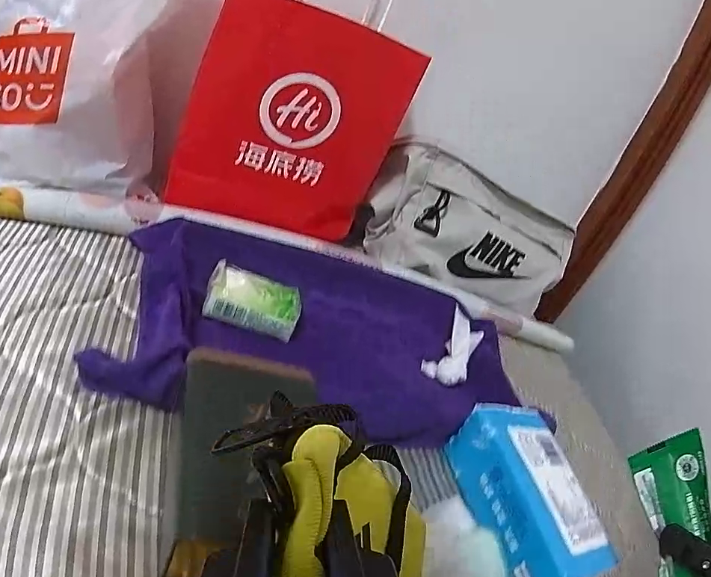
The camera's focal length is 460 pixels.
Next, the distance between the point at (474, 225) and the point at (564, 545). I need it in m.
The segment joining the point at (474, 225) and the point at (564, 545) has a length of 0.41 m.

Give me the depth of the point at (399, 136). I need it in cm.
The point at (399, 136) lies at roughly 63 cm from the camera.

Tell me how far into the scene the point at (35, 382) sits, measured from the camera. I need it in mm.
The point at (35, 382) has a depth from the camera of 237 mm.

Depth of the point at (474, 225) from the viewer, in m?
Measured from the camera, the point at (474, 225) is 0.58 m away.

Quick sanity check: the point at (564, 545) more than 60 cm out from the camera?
no

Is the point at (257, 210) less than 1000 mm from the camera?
yes

